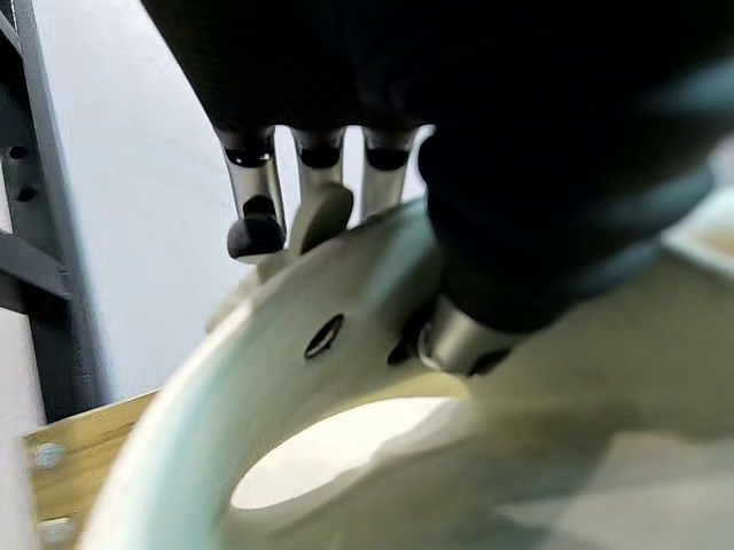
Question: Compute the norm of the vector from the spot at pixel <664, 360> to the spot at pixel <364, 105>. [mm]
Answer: About 96 mm apart.

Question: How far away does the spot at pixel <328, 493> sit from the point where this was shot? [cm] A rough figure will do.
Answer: The camera is 10 cm from the spot at pixel <328, 493>.

